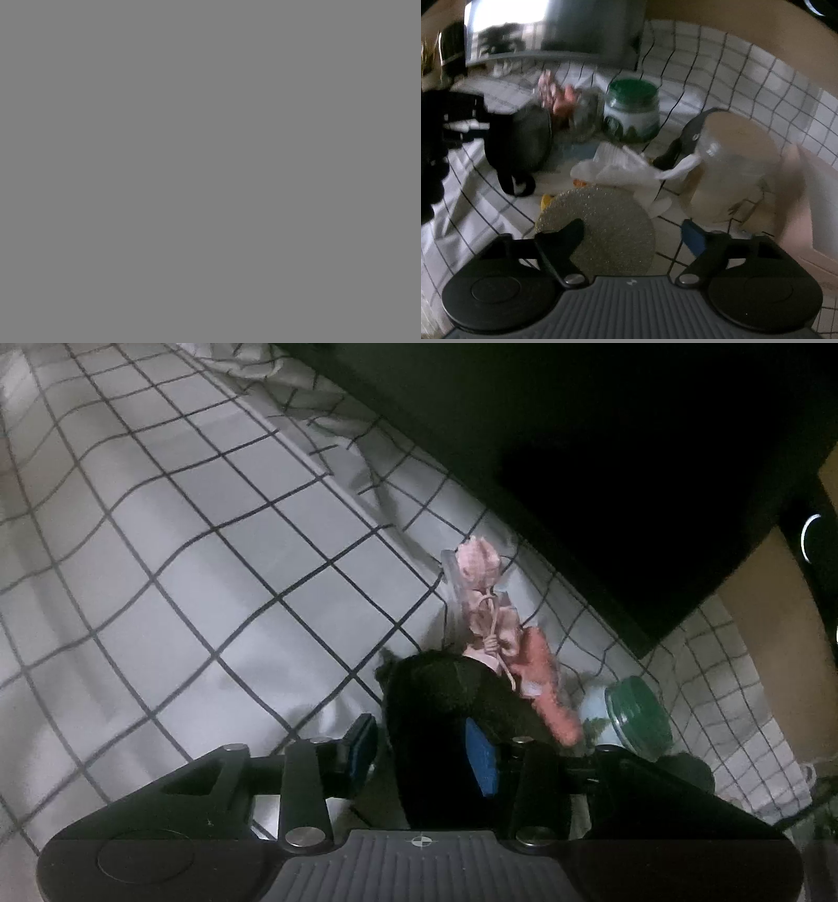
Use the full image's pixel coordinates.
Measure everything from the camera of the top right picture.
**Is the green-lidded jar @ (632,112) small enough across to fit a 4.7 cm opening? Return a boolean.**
False

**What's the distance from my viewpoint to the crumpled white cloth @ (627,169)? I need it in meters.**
That's 0.189 m.

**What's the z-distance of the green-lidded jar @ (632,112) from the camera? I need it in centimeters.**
It's 22.6 cm away.

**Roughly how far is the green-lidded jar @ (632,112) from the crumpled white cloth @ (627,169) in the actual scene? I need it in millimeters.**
Looks like 80 mm.

